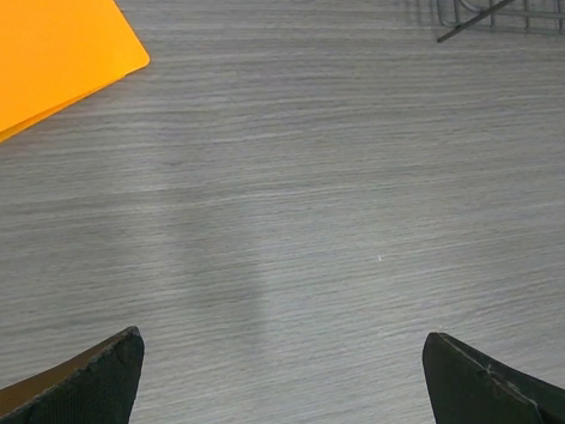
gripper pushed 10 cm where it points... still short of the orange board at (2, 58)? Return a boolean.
True
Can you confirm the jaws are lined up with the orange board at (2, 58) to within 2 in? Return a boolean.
False
